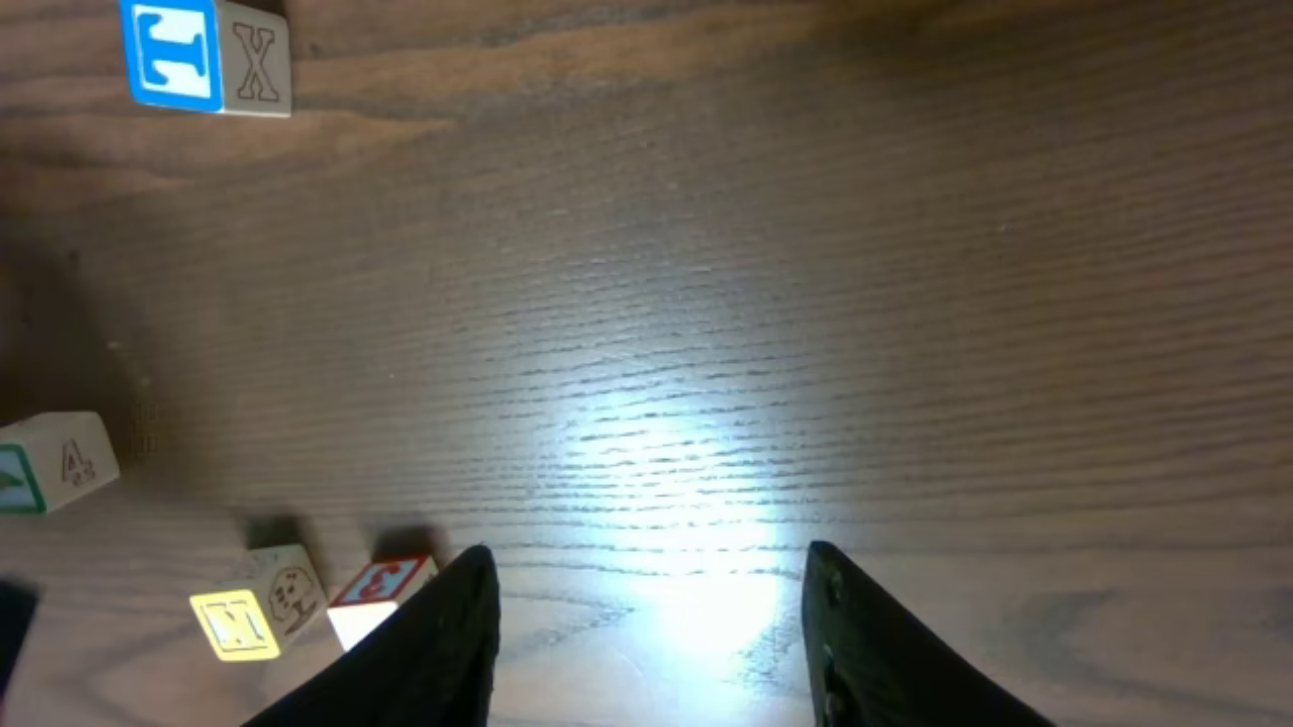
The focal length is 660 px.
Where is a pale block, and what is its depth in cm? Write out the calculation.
Pixel: (55, 447)
Edges: (35, 416), (64, 503)
Size in pixels = sqrt((64 - 35)^2 + (503 - 416)^2) = 92 px
True size: about 3.6 cm
Distance = focal length * true size / size in pixels = 660 * 3.6 / 92 = 25.8 cm
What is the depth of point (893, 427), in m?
0.210
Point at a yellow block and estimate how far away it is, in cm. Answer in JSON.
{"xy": [235, 627], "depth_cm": 24.7}
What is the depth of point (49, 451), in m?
0.248
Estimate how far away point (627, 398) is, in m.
0.223
